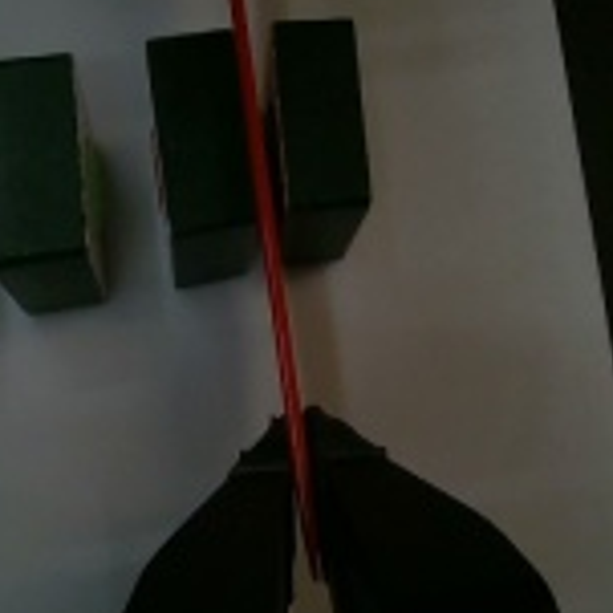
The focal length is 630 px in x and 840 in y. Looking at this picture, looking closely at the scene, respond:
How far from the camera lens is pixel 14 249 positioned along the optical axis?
0.119m

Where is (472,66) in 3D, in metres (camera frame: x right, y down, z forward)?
(0.047, -0.051, 0.182)

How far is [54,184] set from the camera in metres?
0.122

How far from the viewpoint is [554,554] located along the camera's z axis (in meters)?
0.160

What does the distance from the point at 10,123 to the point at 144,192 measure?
4.3 cm

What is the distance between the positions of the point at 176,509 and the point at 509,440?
8.6 centimetres

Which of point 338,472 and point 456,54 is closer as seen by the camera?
point 338,472

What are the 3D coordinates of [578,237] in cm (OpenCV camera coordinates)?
(7.5, -1.4, 17.6)

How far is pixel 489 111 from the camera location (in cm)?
18.0

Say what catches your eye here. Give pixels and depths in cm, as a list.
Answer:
- sushi (46, 176): 12.2 cm

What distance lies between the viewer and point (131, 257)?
158mm

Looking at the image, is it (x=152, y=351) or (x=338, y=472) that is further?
(x=152, y=351)

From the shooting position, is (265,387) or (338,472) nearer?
(338,472)

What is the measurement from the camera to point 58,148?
0.123 m

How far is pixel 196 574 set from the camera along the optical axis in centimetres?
8.1

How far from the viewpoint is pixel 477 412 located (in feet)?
0.538

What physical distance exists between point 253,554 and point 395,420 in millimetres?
81

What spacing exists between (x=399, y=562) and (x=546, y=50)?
0.468 ft
